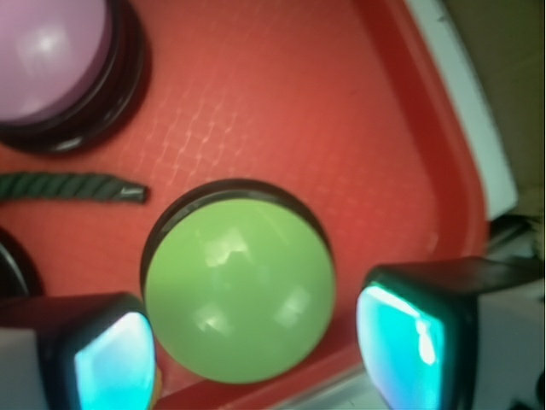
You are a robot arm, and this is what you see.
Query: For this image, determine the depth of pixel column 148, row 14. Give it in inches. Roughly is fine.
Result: 5
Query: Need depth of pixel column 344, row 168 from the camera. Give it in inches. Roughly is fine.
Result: 5
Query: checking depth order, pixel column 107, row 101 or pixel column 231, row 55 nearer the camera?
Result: pixel column 107, row 101
